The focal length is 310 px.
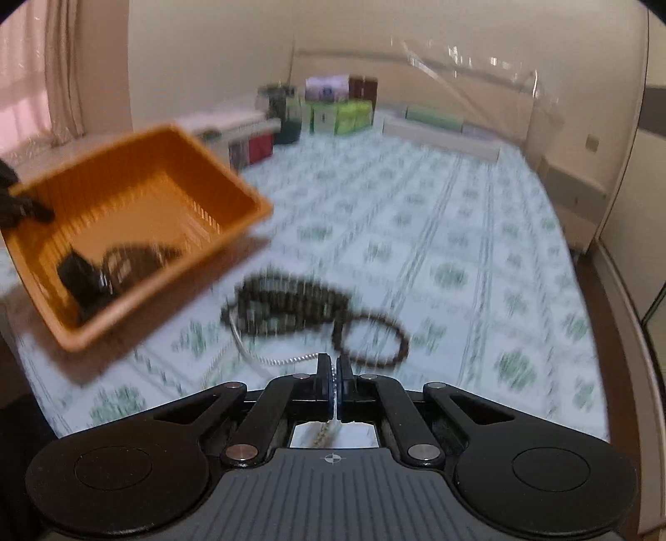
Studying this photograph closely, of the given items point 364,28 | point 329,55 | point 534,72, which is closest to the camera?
point 534,72

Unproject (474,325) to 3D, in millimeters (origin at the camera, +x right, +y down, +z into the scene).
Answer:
(140, 36, 284)

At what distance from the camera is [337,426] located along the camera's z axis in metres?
0.198

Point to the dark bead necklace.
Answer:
[291,307]

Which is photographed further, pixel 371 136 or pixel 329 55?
pixel 329 55

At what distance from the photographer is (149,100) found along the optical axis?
1.036m

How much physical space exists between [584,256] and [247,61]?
2382mm

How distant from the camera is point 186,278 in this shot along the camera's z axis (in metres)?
0.304

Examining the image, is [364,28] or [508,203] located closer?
[508,203]

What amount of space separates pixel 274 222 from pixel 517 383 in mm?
346

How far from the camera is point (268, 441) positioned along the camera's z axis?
0.198ft

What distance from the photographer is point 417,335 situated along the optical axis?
269 millimetres

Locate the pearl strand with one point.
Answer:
(265, 360)

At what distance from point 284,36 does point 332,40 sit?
1.081ft

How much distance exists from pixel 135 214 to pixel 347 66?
1.946 meters

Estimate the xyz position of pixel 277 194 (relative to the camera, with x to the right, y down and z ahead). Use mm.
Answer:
(-88, -152, 483)

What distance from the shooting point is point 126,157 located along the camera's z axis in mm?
306

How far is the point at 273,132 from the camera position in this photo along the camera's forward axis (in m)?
0.633

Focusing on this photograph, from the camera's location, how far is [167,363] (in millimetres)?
219
